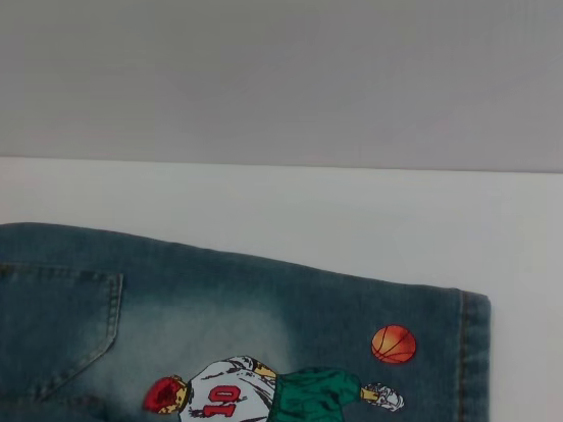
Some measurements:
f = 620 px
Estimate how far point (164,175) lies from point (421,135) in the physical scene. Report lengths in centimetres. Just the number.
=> 23.9
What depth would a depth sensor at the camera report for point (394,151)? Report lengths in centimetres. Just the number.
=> 50.2
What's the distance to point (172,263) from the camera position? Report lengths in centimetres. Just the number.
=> 47.2
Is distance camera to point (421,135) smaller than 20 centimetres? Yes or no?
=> No
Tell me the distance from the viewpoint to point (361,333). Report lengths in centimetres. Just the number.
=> 39.6
